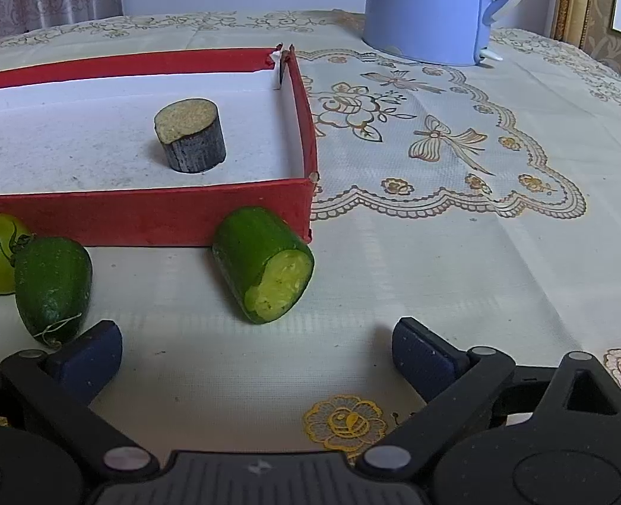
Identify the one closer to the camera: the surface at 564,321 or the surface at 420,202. Looks like the surface at 564,321.
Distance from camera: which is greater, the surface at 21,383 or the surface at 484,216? I'd go with the surface at 484,216.
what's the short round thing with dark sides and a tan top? looks like a cut piece of wood
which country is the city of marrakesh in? marrakesh is in morocco.
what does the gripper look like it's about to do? pick up a cut green vegetable
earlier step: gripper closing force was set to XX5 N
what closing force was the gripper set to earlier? the closing force was set to XX5 N.
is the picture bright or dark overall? bright
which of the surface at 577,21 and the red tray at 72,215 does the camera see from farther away The more distant is the surface at 577,21.
